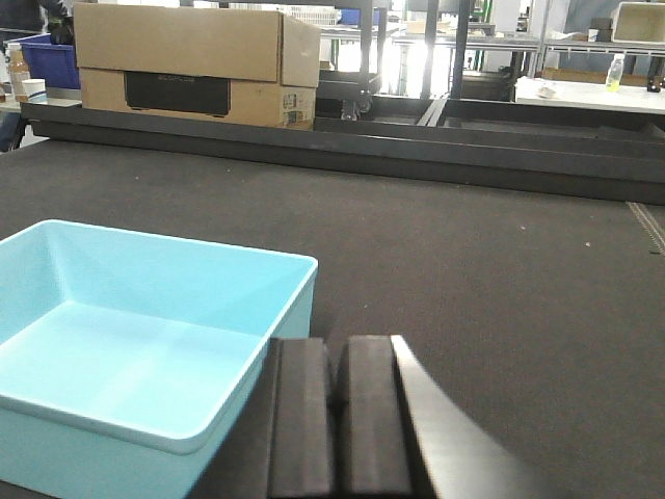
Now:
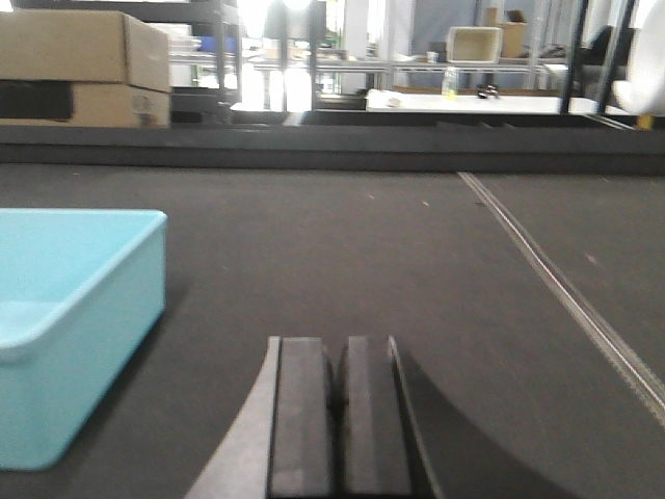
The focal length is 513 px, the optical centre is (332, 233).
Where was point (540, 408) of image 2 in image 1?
out of view
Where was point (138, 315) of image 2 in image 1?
hidden
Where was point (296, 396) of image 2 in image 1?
moved
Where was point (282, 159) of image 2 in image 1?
[424, 170]
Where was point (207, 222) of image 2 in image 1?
[347, 244]
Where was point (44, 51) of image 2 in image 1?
[208, 49]
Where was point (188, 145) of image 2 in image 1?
[332, 148]
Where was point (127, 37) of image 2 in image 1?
[283, 37]
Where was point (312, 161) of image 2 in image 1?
[456, 175]
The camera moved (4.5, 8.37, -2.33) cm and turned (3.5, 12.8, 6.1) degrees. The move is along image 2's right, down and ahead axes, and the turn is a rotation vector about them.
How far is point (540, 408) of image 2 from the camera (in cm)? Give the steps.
Match in image 1: out of view, so can't triangulate
Depth by eye ≈ 39.1 cm
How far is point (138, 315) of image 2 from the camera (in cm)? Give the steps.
Match in image 1: hidden, so can't triangulate
Depth by eye ≈ 45.6 cm
